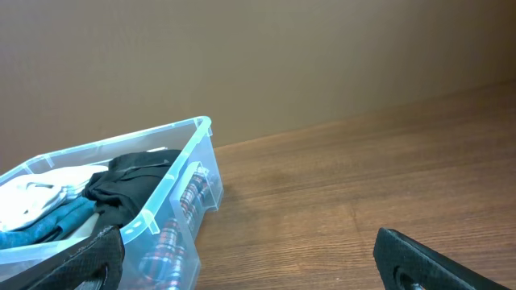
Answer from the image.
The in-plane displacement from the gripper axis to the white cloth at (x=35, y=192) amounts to 0.289 m left and 0.127 m down.
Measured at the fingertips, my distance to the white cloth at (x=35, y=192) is 0.377 m.
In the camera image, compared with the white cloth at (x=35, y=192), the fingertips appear lower.
